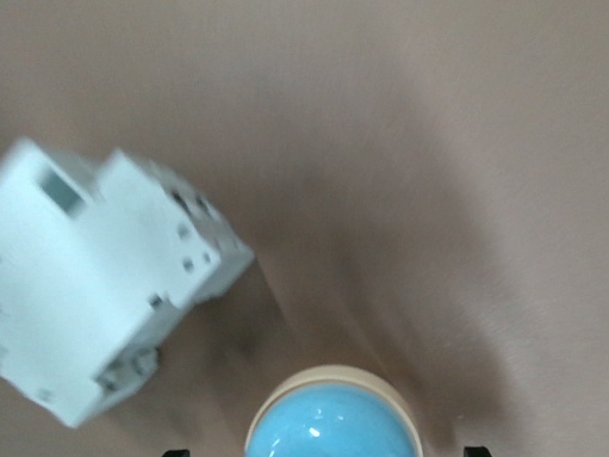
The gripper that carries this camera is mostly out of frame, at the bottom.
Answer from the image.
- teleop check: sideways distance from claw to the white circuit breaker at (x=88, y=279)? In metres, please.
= 0.07 to the left
